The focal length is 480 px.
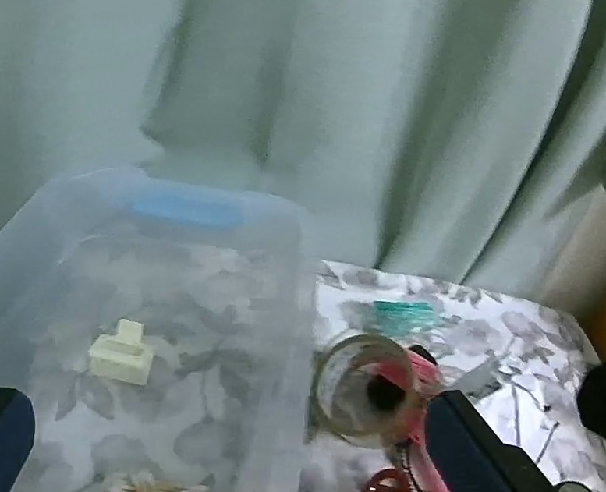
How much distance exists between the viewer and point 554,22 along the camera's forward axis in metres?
0.346

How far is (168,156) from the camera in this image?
514 mm

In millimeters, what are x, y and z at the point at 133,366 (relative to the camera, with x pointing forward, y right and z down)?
(373, -139, 102)

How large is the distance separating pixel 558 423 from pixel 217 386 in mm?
355

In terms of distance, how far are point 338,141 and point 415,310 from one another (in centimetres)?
18.1

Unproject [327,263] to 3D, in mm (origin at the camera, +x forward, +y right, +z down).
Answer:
(559, 29, 21)

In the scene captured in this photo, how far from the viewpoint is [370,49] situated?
1.328 feet

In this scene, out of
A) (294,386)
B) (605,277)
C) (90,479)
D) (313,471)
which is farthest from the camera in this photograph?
(605,277)

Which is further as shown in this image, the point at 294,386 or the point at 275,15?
the point at 275,15

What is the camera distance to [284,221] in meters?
0.353

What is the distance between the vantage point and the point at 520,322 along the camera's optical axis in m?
0.562

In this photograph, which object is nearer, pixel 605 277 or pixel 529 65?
pixel 529 65

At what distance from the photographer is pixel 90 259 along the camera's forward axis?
14.94 inches

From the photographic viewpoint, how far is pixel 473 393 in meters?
0.339

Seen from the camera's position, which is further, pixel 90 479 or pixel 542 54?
pixel 542 54

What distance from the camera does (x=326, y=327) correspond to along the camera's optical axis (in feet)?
1.619

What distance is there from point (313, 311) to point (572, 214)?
0.404 meters

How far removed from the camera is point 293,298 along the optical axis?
285 millimetres

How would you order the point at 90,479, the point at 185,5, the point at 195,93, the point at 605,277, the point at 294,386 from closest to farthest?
1. the point at 294,386
2. the point at 90,479
3. the point at 185,5
4. the point at 195,93
5. the point at 605,277

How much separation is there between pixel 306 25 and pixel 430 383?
0.329 m

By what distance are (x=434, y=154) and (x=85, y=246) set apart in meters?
0.341

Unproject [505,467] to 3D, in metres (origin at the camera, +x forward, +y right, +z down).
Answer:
(0.080, 0.040, 0.041)

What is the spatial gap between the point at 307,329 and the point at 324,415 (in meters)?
0.131
